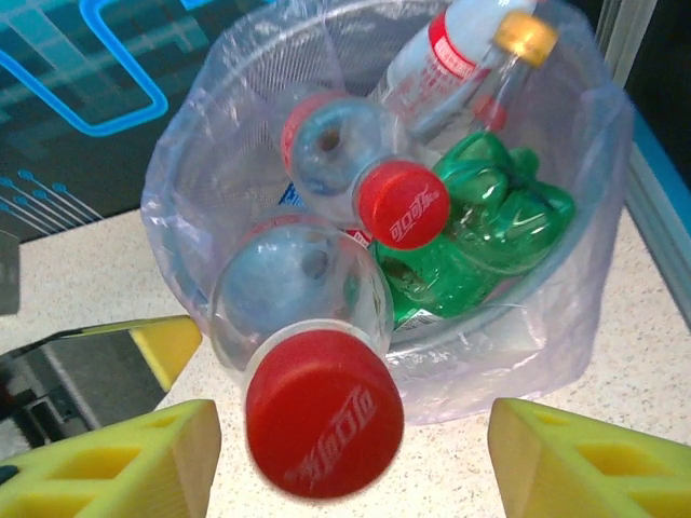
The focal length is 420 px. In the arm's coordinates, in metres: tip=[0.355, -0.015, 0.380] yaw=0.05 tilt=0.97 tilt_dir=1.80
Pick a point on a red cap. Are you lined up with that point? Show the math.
Red cap: pixel (325, 407)
Spot straight below the gripper: (353, 420)
Error right in the image ≈ 0.001 m
Error up in the image ≈ -0.001 m
Image right, in the arm's axes = (cos(yaw), sin(yaw)) = (cos(0.05), sin(0.05)) = (0.999, 0.050)
Image up, in the arm's axes = (-sin(yaw), cos(yaw)) = (-0.050, 0.999)
Move = error right × image right + error up × image up = 0.001 × (0.999, 0.050) + (-0.001) × (-0.050, 0.999) = (0.001, -0.001) m
Goal = tip + move = (0.355, -0.015) + (0.001, -0.001) = (0.356, -0.016) m
Length of the move = √(0.001² + (-0.001)²) = 0.001 m
Lined up (within 0.02 m)? 0.001 < 0.02, so yes
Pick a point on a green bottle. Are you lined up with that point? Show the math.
Green bottle: pixel (510, 218)
Spot straight below the gripper: (353, 420)
Error right in the image ≈ 0.050 m
Error up in the image ≈ 0.079 m
Image right, in the arm's axes = (cos(yaw), sin(yaw)) = (cos(0.05), sin(0.05)) = (0.999, 0.050)
Image up, in the arm's axes = (-sin(yaw), cos(yaw)) = (-0.050, 0.999)
Move = error right × image right + error up × image up = 0.050 × (0.999, 0.050) + 0.079 × (-0.050, 0.999) = (0.046, 0.081) m
Goal = tip + move = (0.355, -0.015) + (0.046, 0.081) = (0.401, 0.066) m
Length of the move = √(0.046² + 0.081²) = 0.093 m
Lined up (within 0.02 m)? 0.093 ≥ 0.02, so no
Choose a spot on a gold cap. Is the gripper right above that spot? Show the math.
Gold cap: pixel (522, 35)
Spot straight below the gripper: (353, 420)
Error right in the image ≈ 0.077 m
Error up in the image ≈ 0.193 m
Image right, in the arm's axes = (cos(yaw), sin(yaw)) = (cos(0.05), sin(0.05)) = (0.999, 0.050)
Image up, in the arm's axes = (-sin(yaw), cos(yaw)) = (-0.050, 0.999)
Move = error right × image right + error up × image up = 0.077 × (0.999, 0.050) + 0.193 × (-0.050, 0.999) = (0.067, 0.197) m
Goal = tip + move = (0.355, -0.015) + (0.067, 0.197) = (0.422, 0.182) m
Length of the move = √(0.067² + 0.197²) = 0.208 m
Lined up (within 0.02 m)? 0.208 ≥ 0.02, so no
